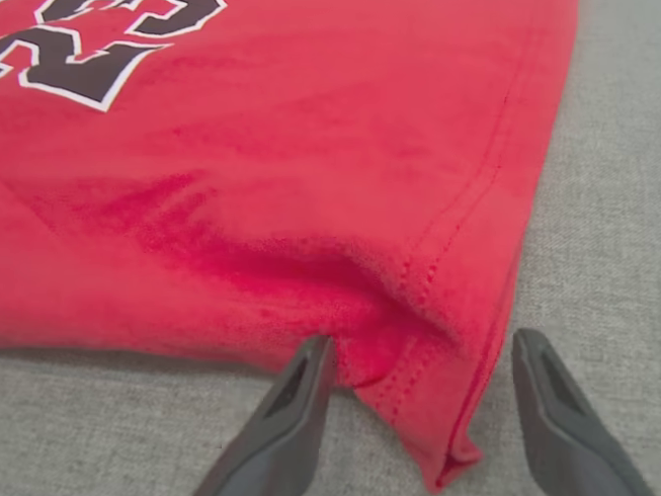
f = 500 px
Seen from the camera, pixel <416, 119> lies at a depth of 16.0 cm.
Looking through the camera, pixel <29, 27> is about 22.9 cm away.
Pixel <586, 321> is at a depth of 11.3 cm.
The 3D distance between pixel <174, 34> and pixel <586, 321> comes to 18.3 cm.
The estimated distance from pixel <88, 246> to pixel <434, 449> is 10.5 cm.
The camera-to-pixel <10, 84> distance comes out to 19.7 cm.
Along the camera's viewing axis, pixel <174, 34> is 21.1 cm out.
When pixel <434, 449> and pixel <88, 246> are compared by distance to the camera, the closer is pixel <434, 449>.
